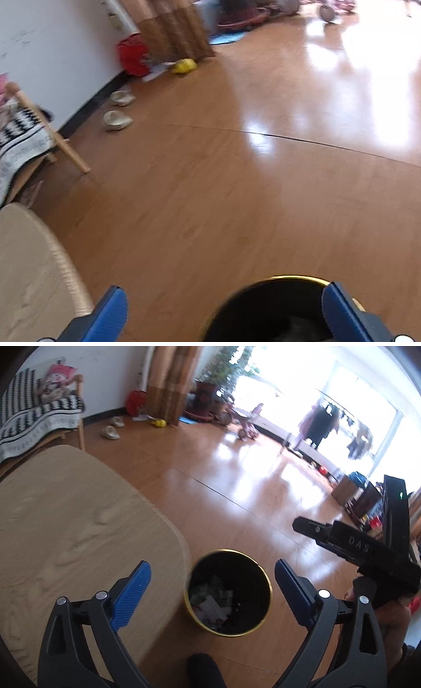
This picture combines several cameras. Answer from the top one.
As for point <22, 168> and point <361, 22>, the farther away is point <361, 22>.
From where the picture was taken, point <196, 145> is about 1.12 metres away.
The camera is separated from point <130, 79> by 2.20 metres.
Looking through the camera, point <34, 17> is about 1.49 metres away.
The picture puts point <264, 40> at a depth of 1.72 metres.
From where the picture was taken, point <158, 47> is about 1.92 metres away.
